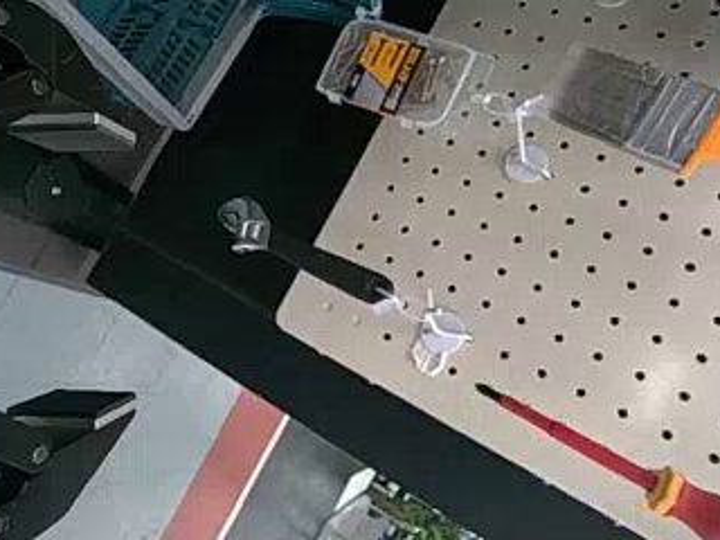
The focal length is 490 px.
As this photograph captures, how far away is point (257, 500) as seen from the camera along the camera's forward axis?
366.9 centimetres

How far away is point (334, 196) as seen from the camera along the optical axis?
18.39 inches

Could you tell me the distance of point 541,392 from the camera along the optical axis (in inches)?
14.22

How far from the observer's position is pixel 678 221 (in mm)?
363

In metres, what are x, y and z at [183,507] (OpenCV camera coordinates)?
(-0.985, 1.324, 2.687)

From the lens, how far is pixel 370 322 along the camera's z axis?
40.8 centimetres

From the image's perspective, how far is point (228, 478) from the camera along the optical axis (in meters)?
3.07

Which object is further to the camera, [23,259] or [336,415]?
[23,259]

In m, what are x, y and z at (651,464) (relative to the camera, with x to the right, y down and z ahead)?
(0.197, 0.132, 0.333)

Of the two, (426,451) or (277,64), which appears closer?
(426,451)

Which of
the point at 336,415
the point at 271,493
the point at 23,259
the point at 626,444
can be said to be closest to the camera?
the point at 626,444

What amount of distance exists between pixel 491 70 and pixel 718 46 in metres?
0.17

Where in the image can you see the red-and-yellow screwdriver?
(601, 448)

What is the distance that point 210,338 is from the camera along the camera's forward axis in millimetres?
489

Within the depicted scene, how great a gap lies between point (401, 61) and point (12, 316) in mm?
1394

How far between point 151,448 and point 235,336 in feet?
6.63

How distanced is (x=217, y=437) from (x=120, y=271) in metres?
2.40

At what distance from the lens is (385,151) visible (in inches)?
17.34
